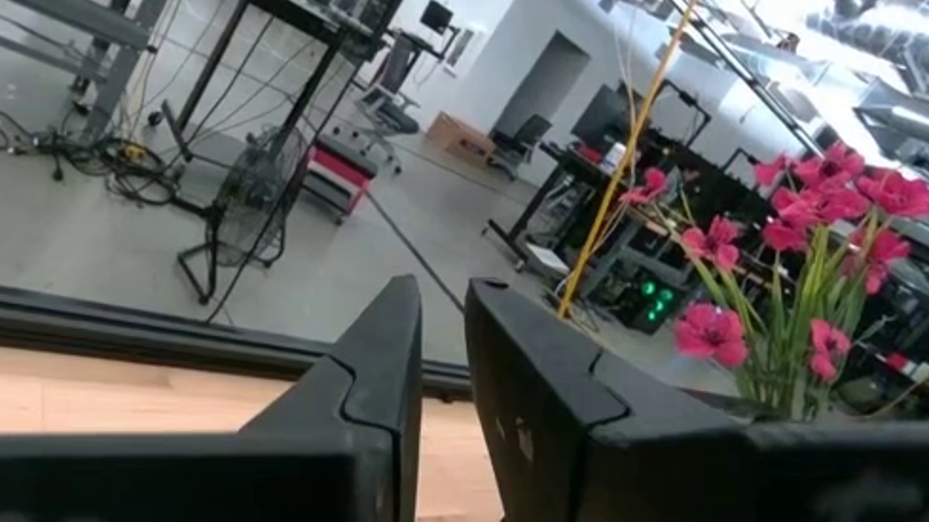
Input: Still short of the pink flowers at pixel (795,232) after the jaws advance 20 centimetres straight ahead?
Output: yes
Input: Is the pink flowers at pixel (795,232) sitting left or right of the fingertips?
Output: right
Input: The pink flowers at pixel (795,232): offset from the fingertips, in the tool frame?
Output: right by 26.1 centimetres; down by 10.9 centimetres; forward by 27.0 centimetres
